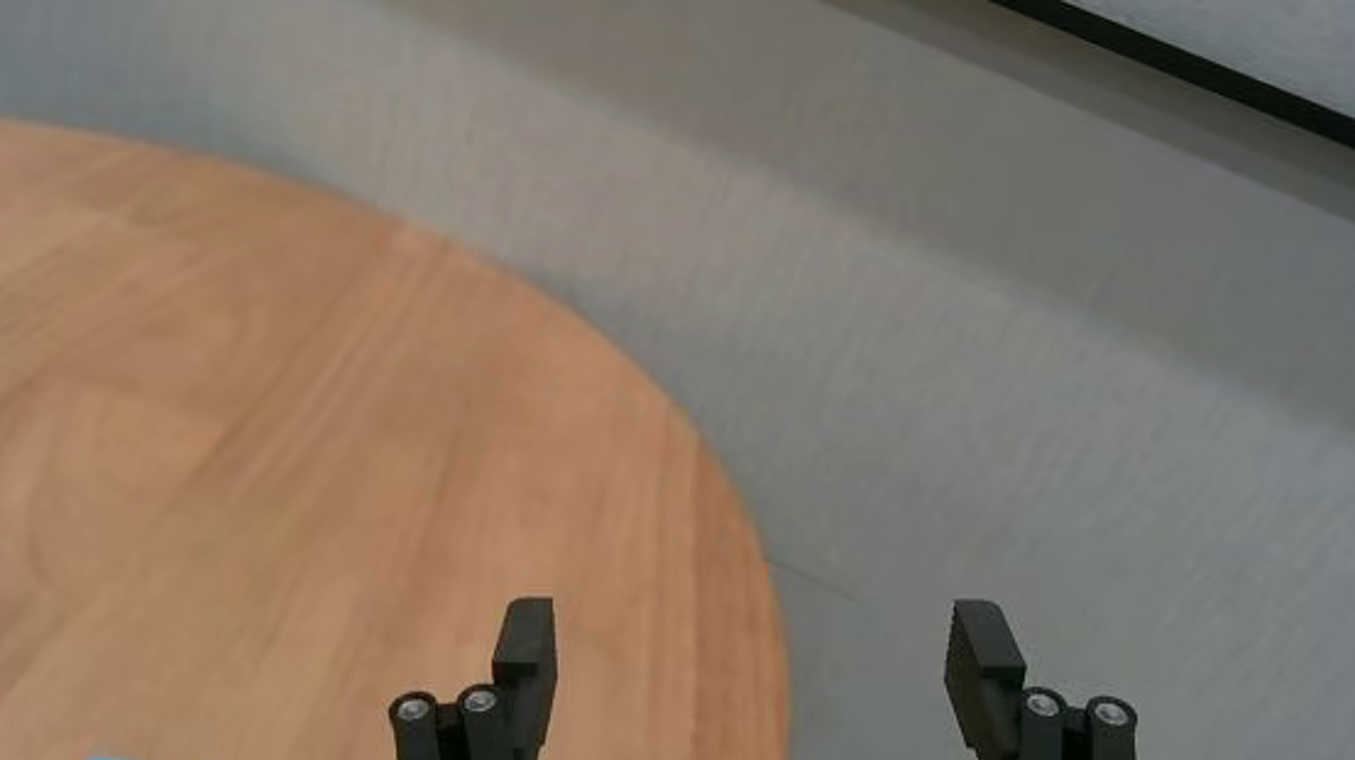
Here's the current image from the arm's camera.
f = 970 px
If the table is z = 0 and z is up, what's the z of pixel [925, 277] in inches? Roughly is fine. 4 inches
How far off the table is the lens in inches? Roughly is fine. 10 inches
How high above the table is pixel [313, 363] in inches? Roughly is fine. 0 inches
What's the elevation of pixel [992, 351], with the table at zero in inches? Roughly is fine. 3 inches
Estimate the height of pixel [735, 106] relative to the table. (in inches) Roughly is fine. 6 inches
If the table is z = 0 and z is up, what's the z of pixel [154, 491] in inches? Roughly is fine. 0 inches
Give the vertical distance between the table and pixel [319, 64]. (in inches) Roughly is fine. 3 inches
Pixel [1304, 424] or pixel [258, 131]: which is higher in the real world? Pixel [1304, 424]
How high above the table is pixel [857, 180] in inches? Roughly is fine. 5 inches
